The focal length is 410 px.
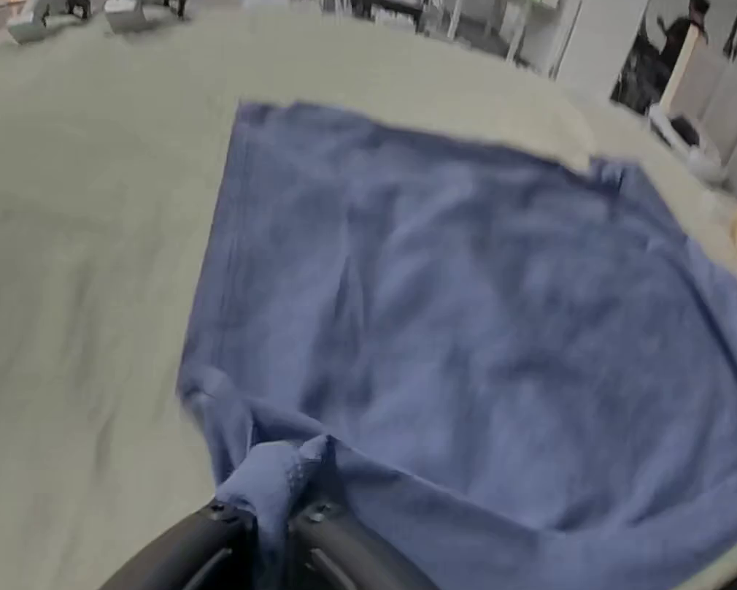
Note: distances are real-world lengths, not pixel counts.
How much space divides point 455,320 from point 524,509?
11.3cm

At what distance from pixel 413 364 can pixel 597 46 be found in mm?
3522

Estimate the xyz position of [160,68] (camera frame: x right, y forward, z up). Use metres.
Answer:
(-0.252, 0.436, 0.299)

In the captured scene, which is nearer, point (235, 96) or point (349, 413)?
point (349, 413)

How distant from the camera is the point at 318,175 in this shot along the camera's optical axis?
1.026 ft

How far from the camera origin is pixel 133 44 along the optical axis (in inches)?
19.73

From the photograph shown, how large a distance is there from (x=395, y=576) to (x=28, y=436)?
0.169 meters

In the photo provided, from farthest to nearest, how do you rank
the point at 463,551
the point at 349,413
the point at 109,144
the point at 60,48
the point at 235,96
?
the point at 60,48 > the point at 235,96 > the point at 109,144 > the point at 349,413 > the point at 463,551

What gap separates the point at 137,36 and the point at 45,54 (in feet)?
0.528

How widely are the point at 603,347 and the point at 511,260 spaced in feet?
0.310

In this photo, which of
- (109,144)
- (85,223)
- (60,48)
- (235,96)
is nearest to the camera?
(85,223)

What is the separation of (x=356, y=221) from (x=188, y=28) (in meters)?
0.610

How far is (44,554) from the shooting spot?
0.343 feet

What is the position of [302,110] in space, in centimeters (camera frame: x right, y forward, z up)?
(-6.0, 39.0, 18.7)

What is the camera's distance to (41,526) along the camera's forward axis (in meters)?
0.111

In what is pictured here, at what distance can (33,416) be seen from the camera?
13.8 centimetres

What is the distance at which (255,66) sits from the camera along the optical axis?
48.4cm

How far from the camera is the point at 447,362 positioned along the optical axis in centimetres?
22.3

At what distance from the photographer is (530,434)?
0.206 meters

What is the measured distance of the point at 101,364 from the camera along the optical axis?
0.167 m

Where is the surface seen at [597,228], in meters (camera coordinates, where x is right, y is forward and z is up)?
(0.247, 0.403, 0.069)

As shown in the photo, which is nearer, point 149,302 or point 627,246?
point 149,302
